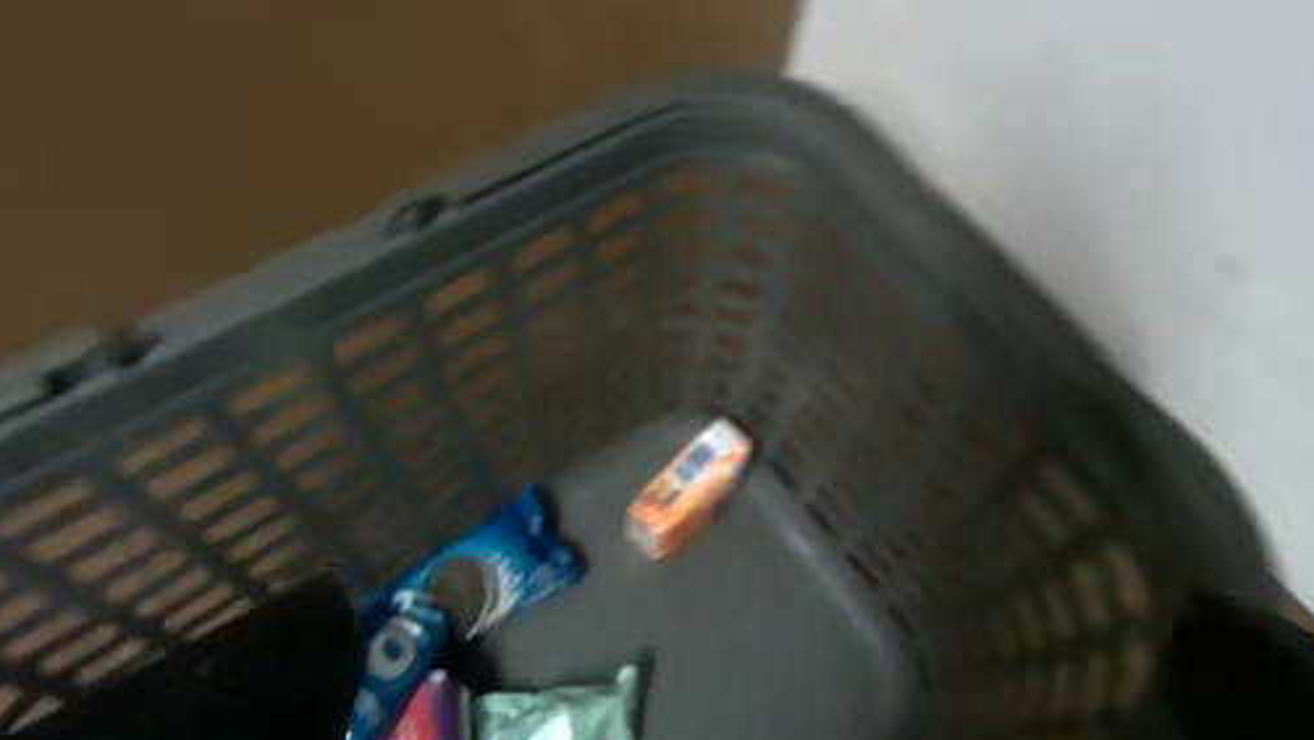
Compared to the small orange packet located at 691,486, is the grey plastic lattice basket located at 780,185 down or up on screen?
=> up
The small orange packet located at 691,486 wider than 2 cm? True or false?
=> true
